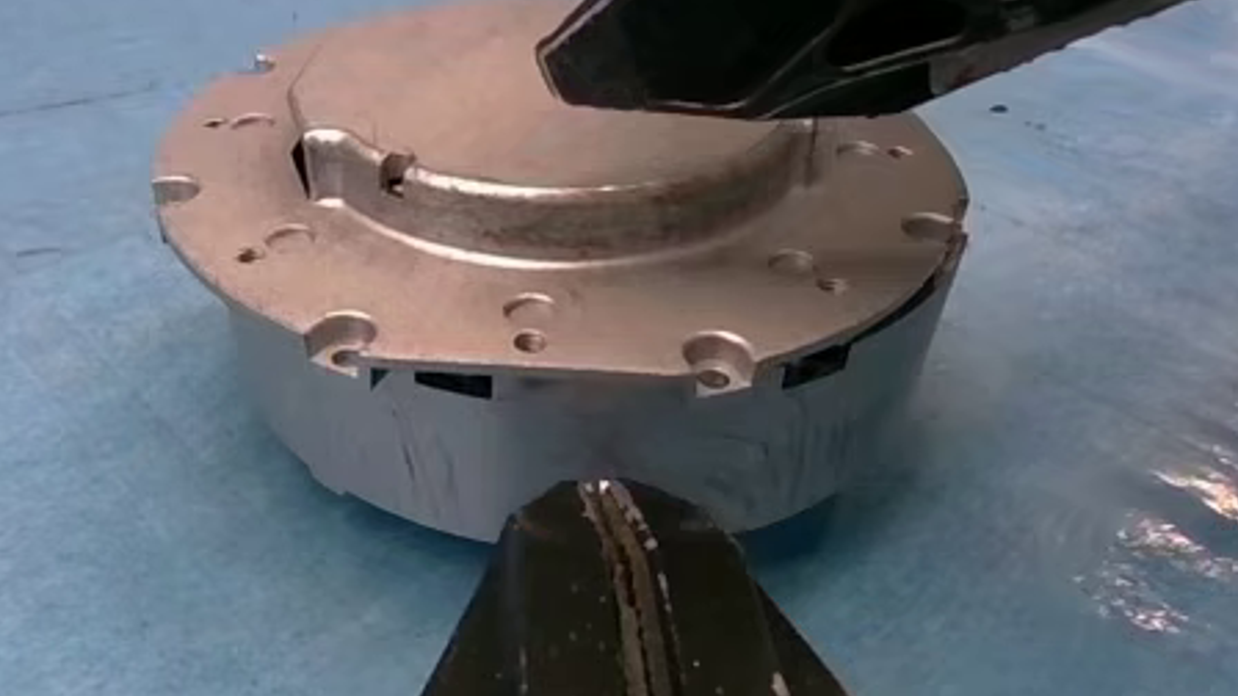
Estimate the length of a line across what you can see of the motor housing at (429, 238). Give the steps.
Real size ≈ 9.4 cm
Opposite edges: (158, 145), (905, 402)
Size in the image = √((905 − 158)² + (402 − 145)²) = 790 px
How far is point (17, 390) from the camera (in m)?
0.153
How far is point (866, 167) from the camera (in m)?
0.129
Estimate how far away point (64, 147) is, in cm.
20.8
